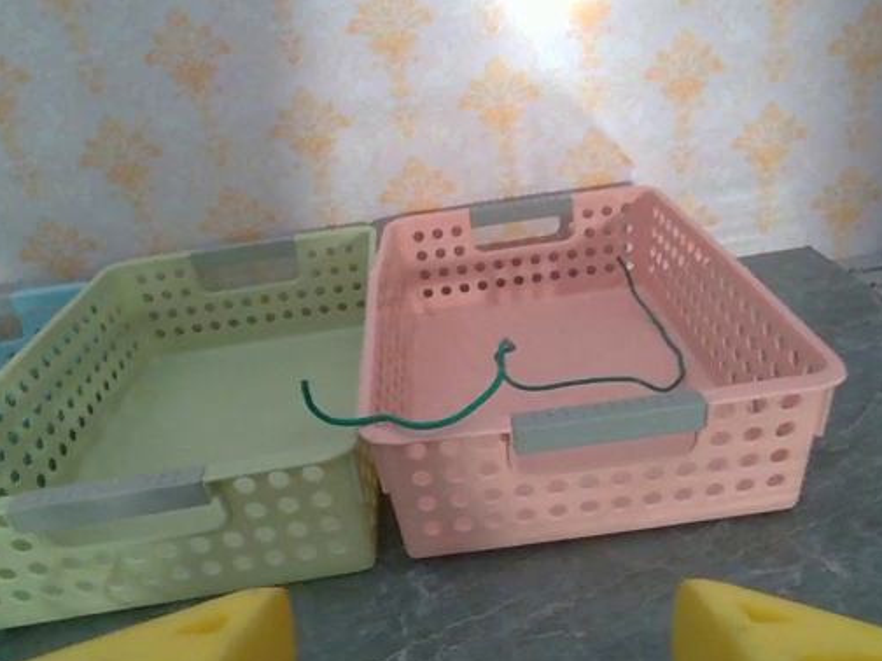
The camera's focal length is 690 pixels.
**Question:** Cutting the print down the middle and keeping only the right piece, would you still have most of the green basket located at column 83, row 436?
**Answer:** No.

**Question:** If the pink basket located at column 597, row 459 were slid sideways to the nearer side edge of the photo, which edge would it reach, right or left?
**Answer:** Right.

**Question:** After mirroring the image top-to-bottom, is the green basket located at column 83, row 436 on the left or right side?
**Answer:** Left.

